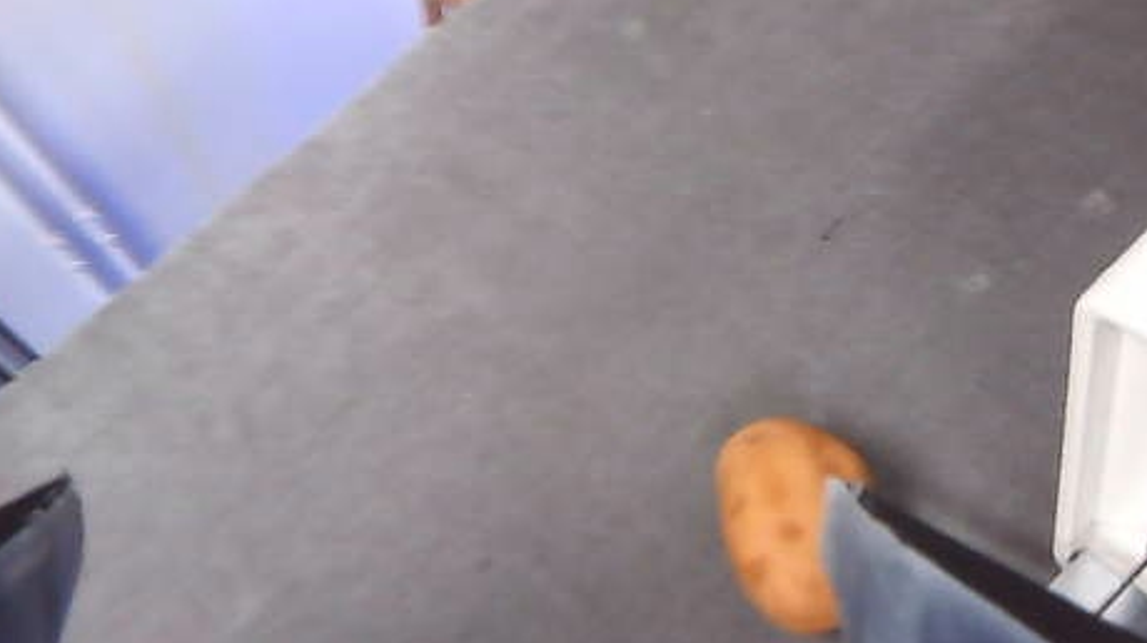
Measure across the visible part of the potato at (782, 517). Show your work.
Physical size ≈ 7.9 cm
Edge pixels: (762, 613), (804, 421)
Size in pixels = √((804 - 762)² + (613 - 421)²) = 197 px
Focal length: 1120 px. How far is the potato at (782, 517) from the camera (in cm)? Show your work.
Distance = focal length × physical size / size in pixels = 1120 × 7.9 / 197 = 44.9 cm
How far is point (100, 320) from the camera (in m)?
0.705
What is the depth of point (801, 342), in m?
0.532
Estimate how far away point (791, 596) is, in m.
0.434
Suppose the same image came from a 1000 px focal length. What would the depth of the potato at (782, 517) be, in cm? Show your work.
Distance = focal length × physical size / size in pixels = 1000 × 7.9 / 197 = 40.1 cm
